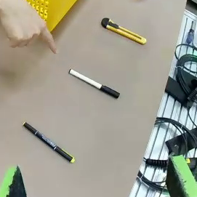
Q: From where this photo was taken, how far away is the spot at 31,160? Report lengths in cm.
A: About 51.8 cm
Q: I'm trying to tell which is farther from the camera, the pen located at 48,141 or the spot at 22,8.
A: The pen located at 48,141
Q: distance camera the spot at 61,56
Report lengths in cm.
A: About 65.7 cm
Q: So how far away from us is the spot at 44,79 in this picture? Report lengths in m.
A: About 0.612 m
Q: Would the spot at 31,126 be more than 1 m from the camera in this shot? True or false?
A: False
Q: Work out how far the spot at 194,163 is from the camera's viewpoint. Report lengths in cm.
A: About 75.7 cm
